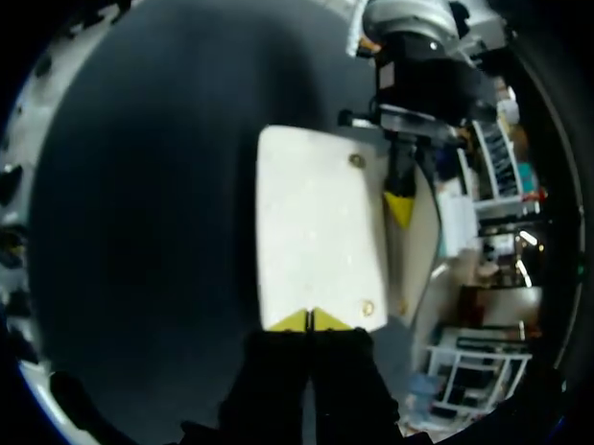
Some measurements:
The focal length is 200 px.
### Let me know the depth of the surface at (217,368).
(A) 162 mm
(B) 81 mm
A

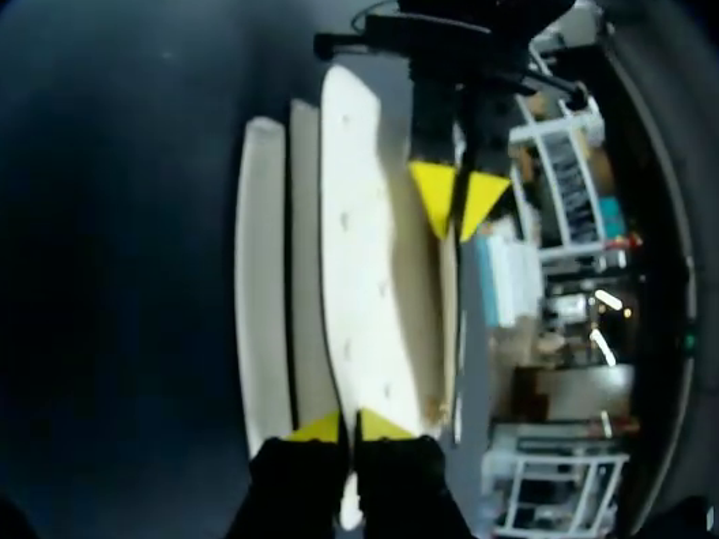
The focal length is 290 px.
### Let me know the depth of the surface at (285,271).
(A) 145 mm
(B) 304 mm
A

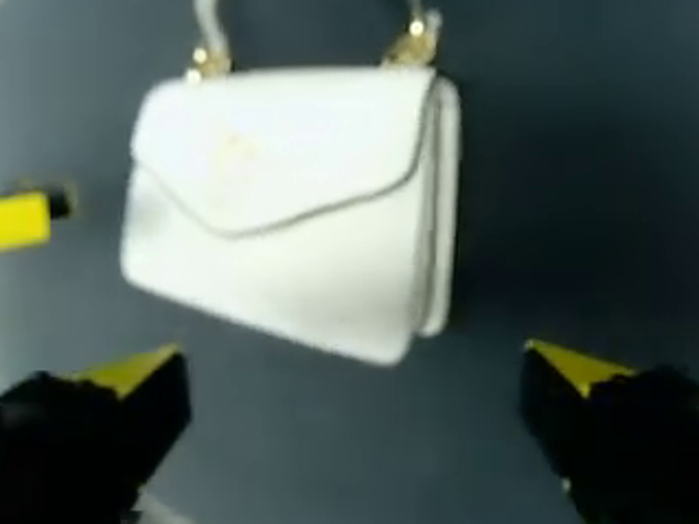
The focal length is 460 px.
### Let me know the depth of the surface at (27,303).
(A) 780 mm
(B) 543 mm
B

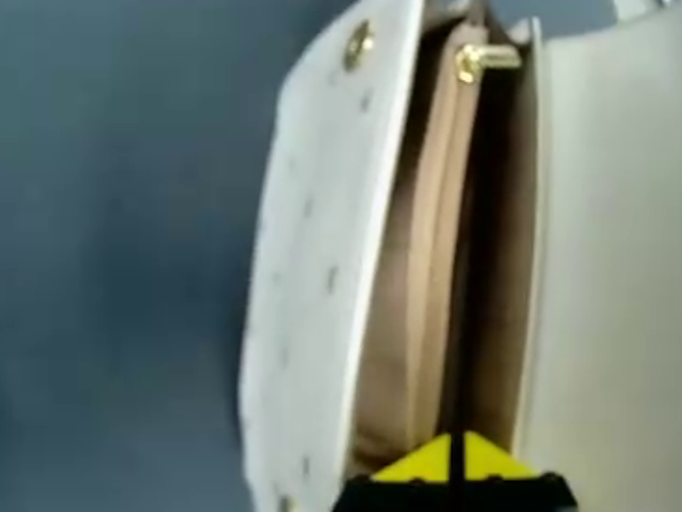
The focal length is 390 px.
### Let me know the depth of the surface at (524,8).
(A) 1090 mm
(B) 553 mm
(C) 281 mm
C

